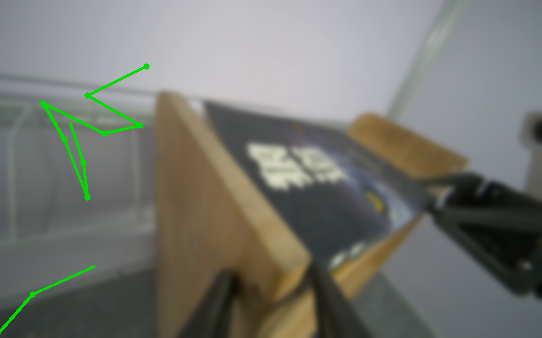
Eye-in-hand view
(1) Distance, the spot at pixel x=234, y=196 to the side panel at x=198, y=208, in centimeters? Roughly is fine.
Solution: 5
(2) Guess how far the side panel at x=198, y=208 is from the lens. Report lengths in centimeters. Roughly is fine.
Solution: 13
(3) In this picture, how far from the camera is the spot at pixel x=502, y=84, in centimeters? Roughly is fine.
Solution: 51
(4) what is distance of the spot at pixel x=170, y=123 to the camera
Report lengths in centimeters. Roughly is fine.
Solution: 16
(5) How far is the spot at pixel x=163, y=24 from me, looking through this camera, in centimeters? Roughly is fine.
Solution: 30
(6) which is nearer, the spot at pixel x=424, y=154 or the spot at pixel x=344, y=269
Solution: spot at pixel x=344, y=269
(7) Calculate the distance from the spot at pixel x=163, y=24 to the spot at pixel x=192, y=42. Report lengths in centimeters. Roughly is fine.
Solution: 5
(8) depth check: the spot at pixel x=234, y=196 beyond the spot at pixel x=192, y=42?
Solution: nope
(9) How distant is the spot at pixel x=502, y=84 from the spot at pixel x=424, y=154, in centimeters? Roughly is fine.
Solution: 41
